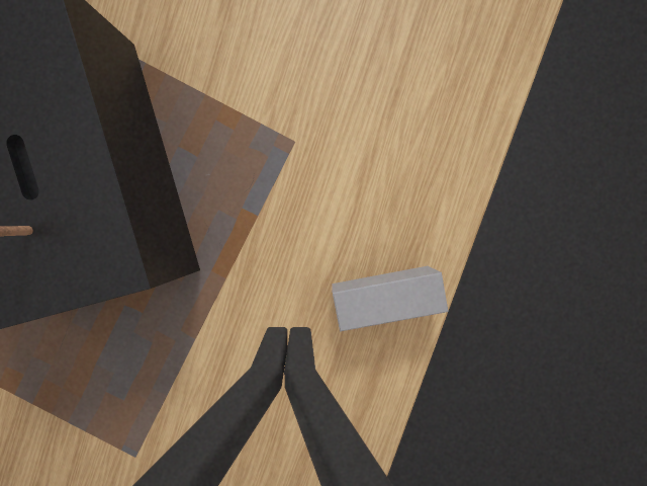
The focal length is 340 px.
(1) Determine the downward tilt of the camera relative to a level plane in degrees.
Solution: 86°.
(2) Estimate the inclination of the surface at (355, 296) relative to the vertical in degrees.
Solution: 90°.
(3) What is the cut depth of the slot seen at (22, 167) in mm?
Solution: 5 millimetres.
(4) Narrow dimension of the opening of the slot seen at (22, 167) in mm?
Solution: 9 millimetres.
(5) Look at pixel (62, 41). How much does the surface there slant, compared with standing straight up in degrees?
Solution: 90°.
